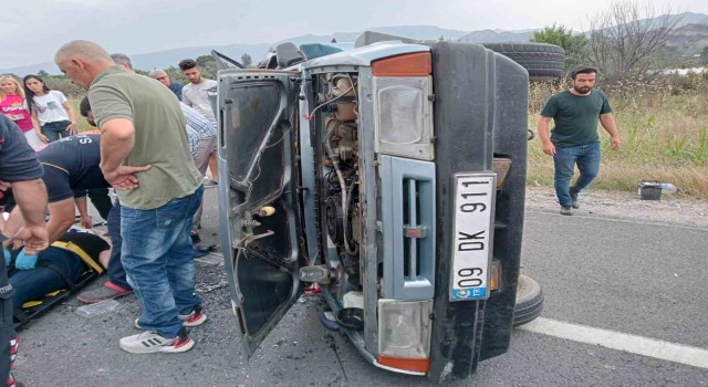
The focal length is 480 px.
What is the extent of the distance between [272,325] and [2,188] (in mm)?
1519

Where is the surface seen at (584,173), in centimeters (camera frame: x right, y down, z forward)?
(258, -23, 538)

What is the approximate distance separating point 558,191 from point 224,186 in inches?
170

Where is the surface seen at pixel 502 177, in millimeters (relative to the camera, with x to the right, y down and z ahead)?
(631, -68, 2039)

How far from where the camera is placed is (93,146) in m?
3.38

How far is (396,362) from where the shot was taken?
2.19 metres

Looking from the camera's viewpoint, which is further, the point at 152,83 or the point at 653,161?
the point at 653,161

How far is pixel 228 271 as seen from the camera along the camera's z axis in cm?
219

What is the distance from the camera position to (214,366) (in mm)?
2643

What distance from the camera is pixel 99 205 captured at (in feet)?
14.5

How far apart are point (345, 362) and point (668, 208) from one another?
462cm

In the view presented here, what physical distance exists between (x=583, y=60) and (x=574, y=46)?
293cm

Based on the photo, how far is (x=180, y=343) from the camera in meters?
2.81

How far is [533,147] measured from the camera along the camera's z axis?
7.93 meters

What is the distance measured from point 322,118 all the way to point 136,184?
107 centimetres

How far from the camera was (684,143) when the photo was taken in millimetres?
7207

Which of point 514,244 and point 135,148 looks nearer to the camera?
point 514,244

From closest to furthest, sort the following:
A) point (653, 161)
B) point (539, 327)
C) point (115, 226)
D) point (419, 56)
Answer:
point (419, 56) < point (539, 327) < point (115, 226) < point (653, 161)

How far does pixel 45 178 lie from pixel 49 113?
5048mm

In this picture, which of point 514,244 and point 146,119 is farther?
point 146,119

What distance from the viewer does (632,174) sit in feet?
20.9

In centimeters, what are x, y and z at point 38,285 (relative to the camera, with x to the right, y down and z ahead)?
(-216, 63, 328)

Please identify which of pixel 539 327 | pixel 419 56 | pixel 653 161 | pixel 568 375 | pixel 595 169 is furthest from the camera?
pixel 653 161
